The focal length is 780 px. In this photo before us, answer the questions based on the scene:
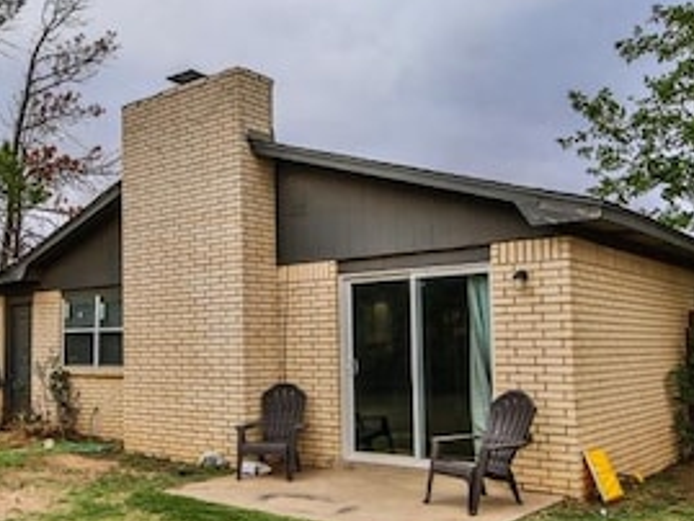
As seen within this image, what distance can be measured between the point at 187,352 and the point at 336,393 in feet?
6.09

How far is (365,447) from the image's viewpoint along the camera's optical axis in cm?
818

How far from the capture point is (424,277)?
7.85 meters

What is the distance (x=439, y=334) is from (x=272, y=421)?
204cm

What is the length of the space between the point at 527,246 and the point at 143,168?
15.8ft

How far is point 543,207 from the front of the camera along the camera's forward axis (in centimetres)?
672

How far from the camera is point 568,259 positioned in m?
6.93

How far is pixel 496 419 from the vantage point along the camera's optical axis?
6.86 m

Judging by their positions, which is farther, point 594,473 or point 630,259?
point 630,259

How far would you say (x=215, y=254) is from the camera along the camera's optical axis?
8666mm

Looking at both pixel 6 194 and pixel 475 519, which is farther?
pixel 6 194

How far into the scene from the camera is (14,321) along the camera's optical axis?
12.1 m

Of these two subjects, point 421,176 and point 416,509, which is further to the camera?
point 421,176

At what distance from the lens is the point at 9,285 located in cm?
1177

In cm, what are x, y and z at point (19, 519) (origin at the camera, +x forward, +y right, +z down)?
(596, -266, 210)

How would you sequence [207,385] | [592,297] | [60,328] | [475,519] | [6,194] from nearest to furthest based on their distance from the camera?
[475,519]
[592,297]
[207,385]
[60,328]
[6,194]

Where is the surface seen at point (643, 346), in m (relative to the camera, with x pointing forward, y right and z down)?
(8.46, 3.05, 0.92)

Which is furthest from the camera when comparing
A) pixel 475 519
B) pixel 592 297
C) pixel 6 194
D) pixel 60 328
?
pixel 6 194

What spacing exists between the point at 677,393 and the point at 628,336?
1.71 metres

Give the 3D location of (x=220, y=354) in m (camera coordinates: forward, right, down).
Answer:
(8.53, -1.44, 1.06)

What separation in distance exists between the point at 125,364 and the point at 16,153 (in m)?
12.4

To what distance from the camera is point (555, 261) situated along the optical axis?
6970mm

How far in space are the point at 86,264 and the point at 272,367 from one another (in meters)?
3.79
